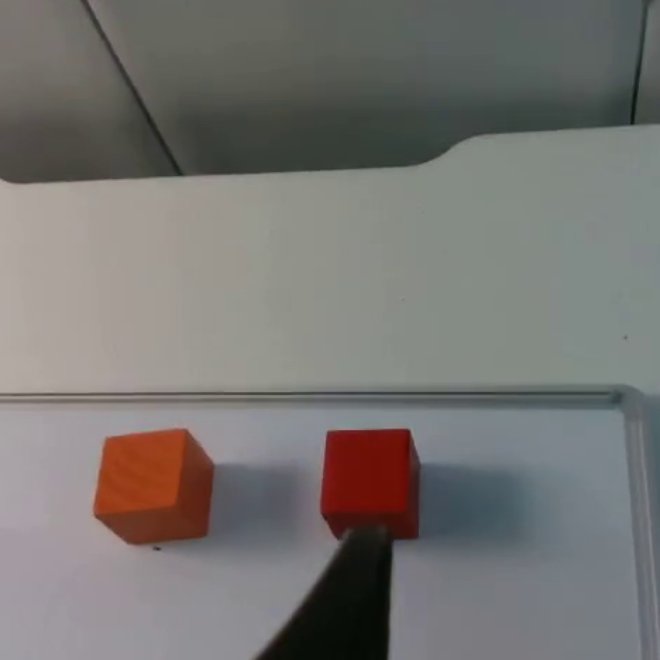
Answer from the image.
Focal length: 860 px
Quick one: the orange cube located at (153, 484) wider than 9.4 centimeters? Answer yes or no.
no
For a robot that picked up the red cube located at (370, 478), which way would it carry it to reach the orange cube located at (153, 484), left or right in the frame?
left
